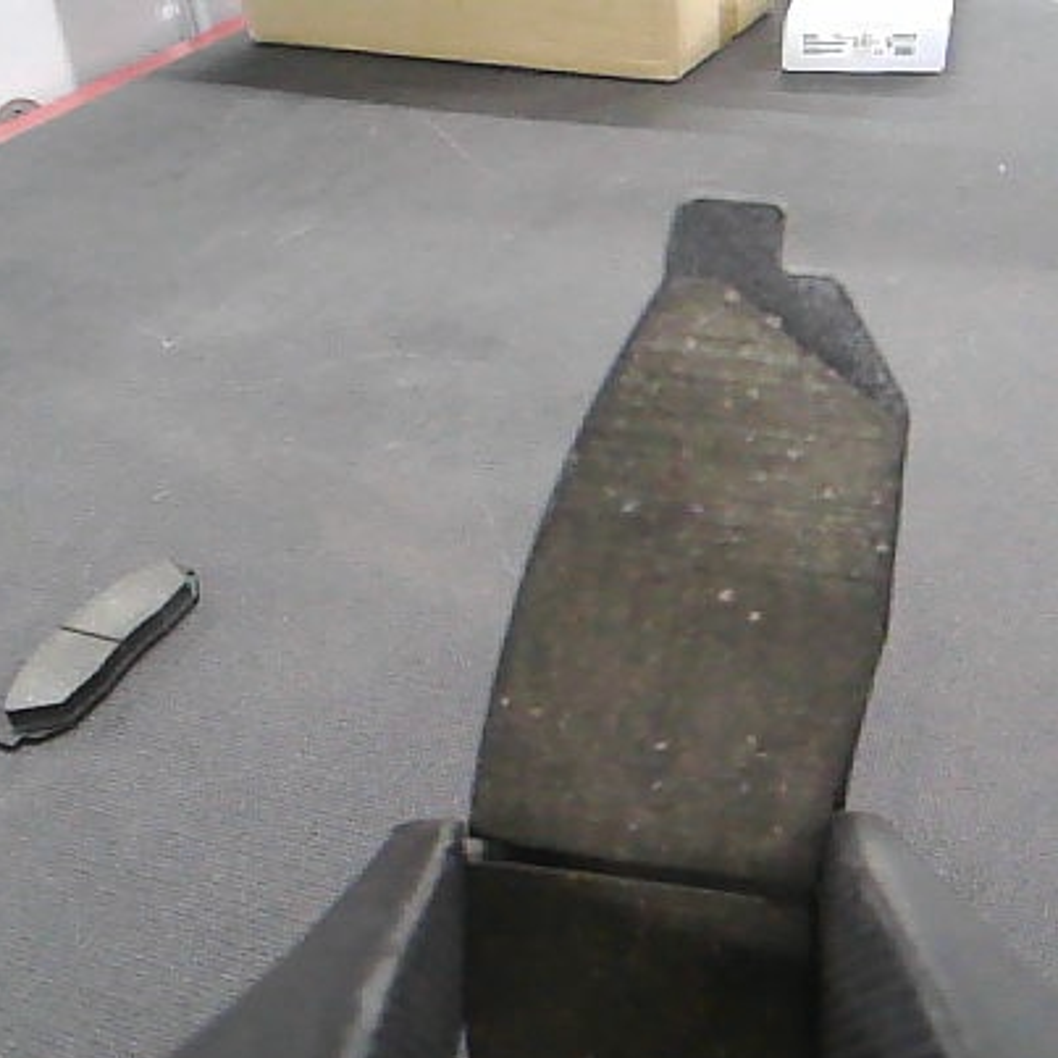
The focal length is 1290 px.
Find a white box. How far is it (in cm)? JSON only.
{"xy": [899, 45], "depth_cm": 111.5}
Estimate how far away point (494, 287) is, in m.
0.82
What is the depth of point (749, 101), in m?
1.09
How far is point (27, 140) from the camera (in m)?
1.09
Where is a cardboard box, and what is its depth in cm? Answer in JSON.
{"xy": [592, 38], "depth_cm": 114.0}
